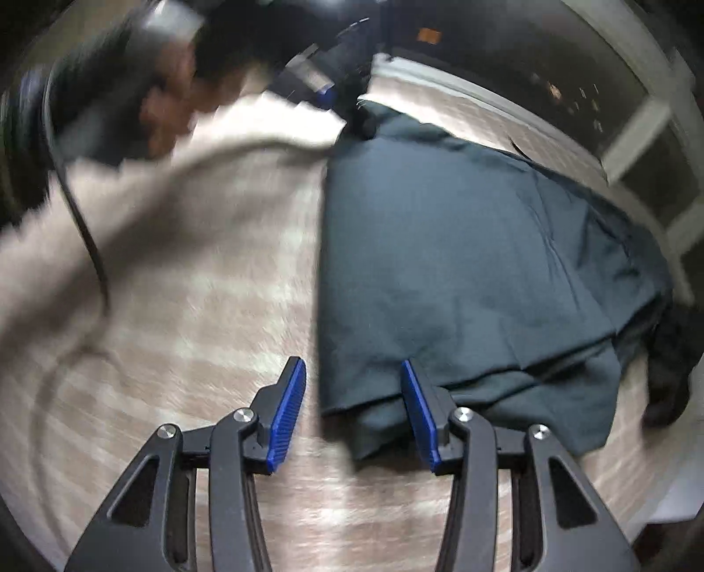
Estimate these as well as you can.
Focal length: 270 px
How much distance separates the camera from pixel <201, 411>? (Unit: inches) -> around 4.5 inches
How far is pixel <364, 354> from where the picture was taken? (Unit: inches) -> around 5.0 inches
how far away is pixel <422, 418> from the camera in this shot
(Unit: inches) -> around 3.2 inches
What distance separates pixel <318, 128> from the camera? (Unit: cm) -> around 24.4 centimeters
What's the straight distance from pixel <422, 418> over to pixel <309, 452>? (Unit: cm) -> around 6.6 centimeters
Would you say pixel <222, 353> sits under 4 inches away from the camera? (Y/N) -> N
